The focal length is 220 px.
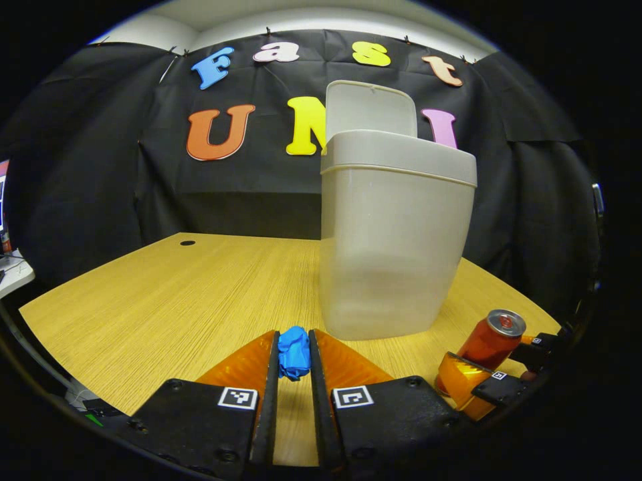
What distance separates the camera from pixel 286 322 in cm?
29.4

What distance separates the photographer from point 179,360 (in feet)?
0.576

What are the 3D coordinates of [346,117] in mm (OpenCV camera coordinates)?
(53, -254, 329)

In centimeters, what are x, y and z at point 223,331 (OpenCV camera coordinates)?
(-13.2, 14.4, 24.8)

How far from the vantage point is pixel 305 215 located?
0.722 metres

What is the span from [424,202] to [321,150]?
598mm

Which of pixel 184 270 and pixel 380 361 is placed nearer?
pixel 380 361

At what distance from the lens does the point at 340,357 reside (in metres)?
0.100

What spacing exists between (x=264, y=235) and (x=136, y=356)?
0.628m

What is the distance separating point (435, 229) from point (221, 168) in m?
0.730

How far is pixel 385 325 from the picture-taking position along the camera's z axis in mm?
263

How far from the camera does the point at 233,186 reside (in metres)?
0.697

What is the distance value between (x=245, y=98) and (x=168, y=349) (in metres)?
0.934

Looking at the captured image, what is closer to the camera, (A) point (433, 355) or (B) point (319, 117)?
(A) point (433, 355)

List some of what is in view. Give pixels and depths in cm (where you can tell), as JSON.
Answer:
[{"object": "blue crumpled paper", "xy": [294, 353], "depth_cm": 10.7}, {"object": "pale bin", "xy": [396, 234], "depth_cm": 21.4}, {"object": "can", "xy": [491, 341]}, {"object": "wooden table", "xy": [158, 300], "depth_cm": 27.9}]

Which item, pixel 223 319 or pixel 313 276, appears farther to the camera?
pixel 313 276

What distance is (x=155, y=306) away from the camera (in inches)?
10.38

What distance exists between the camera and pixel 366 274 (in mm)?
233
